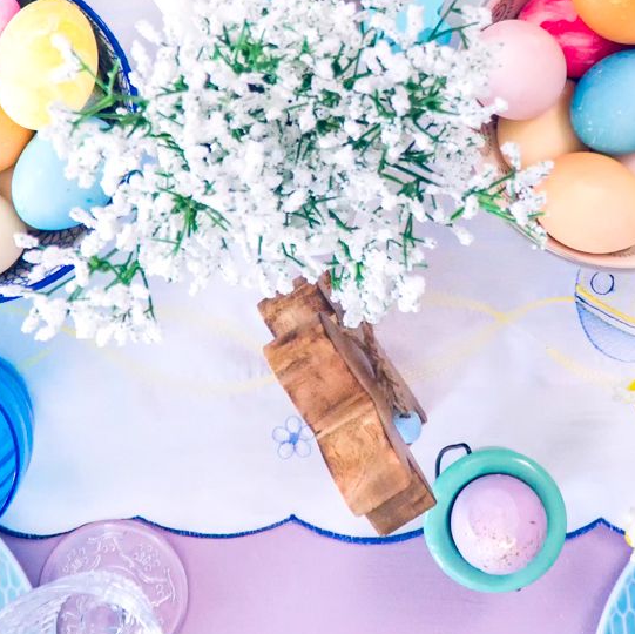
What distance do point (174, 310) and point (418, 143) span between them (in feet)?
1.26

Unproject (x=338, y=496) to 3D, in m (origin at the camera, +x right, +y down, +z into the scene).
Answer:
(0.02, 0.14, 1.06)

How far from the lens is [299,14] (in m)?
0.67

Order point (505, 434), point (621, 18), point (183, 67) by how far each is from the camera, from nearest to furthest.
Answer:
point (183, 67) < point (621, 18) < point (505, 434)

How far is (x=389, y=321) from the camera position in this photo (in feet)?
3.39

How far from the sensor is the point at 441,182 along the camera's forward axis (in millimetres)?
719

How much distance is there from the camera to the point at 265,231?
26.6 inches

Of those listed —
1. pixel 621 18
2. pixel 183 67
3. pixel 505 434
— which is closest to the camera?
pixel 183 67

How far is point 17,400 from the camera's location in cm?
102

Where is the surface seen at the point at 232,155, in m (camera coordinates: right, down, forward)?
(-0.04, -0.08, 0.66)

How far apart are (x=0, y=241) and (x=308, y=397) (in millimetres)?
255

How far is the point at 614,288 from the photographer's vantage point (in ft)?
3.37

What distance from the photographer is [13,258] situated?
94 centimetres

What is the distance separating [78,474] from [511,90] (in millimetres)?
473

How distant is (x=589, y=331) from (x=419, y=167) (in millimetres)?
372

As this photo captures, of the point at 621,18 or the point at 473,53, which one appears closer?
the point at 473,53

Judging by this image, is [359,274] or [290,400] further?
[290,400]

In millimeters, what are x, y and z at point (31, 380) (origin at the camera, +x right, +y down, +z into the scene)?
(-233, 51, 1039)

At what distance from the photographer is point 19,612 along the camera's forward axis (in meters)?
1.01

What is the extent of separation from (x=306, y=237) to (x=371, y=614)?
1.60ft

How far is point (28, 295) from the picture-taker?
92 centimetres

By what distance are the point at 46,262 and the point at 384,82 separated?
8.6 inches

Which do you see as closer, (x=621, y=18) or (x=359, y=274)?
(x=359, y=274)
